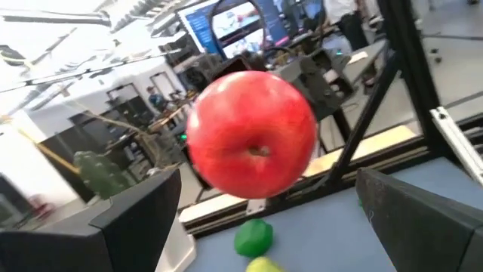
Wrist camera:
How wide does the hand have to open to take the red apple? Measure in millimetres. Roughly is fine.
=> 74 mm
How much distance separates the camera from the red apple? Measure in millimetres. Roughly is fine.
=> 130 mm
